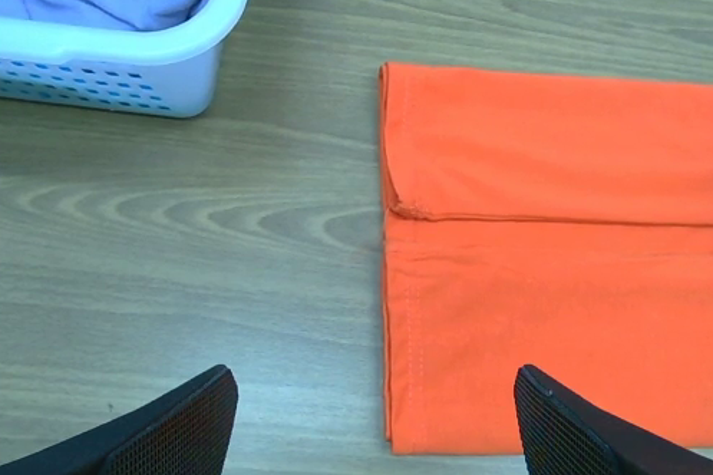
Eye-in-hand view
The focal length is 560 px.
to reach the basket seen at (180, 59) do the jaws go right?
No
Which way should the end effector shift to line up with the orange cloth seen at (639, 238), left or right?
Right
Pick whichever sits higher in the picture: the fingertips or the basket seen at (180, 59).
The basket seen at (180, 59)
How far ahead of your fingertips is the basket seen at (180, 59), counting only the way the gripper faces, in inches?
About 5.3in
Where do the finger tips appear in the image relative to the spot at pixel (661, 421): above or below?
Above
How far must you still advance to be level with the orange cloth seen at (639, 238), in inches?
About 6.3in
